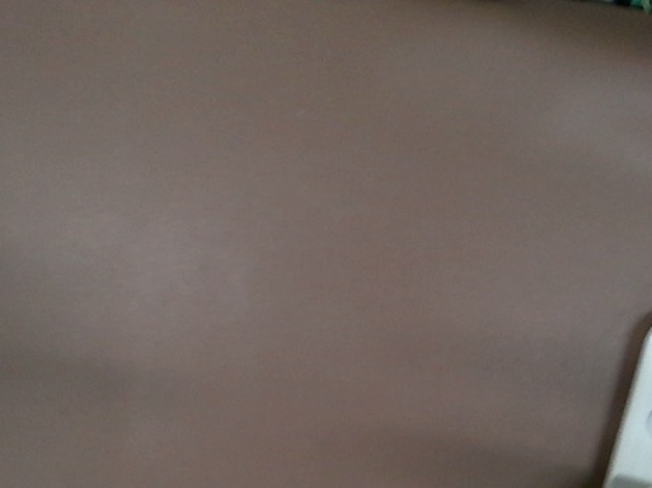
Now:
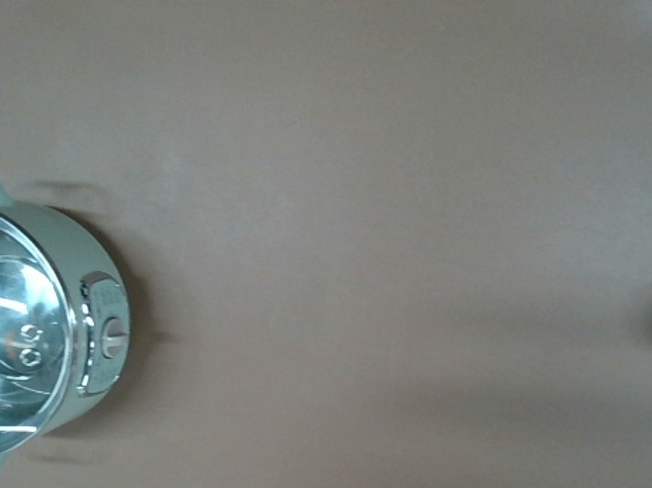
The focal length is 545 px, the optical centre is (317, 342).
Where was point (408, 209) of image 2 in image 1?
[242, 336]
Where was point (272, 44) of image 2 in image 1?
[87, 107]
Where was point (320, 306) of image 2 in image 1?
[119, 448]
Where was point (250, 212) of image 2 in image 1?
[40, 316]
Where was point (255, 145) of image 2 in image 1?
[54, 231]
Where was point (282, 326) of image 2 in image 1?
[69, 467]
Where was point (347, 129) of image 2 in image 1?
[171, 225]
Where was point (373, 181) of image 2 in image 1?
[200, 295]
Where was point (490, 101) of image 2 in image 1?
[357, 211]
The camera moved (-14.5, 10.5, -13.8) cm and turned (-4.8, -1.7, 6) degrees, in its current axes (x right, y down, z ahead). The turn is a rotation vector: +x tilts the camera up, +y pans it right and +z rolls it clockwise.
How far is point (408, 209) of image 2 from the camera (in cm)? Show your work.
Match in image 1: (242, 336)
Lens distortion: small
With the camera's turn undone = (242, 336) rotated by (4.8, 1.7, -6) degrees = (256, 297)
Shift in x = 256 - 408 = -152 px
Pixels from centre = 256 - 317 = -61 px
Depth = (focal length × move right - pixels from centre × move ahead) / shift = (545 × (-14.5) - (-61) × (-13.8)) / (-152) = (-7902.5 - 841.8) / (-152) = -8744.3 / (-152) = 57.5 cm
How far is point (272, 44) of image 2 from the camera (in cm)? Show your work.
Match in image 1: (87, 107)
Lens distortion: small
With the camera's turn undone = (87, 107) rotated by (4.8, 1.7, -6) degrees = (71, 80)
Shift in x = 71 - 272 = -201 px
Pixels from centre = 71 - 317 = -246 px
Depth = (focal length × move right - pixels from centre × move ahead) / shift = (545 × (-14.5) - (-246) × (-13.8)) / (-201) = (-7902.5 - 3394.8) / (-201) = -11297.3 / (-201) = 56.2 cm
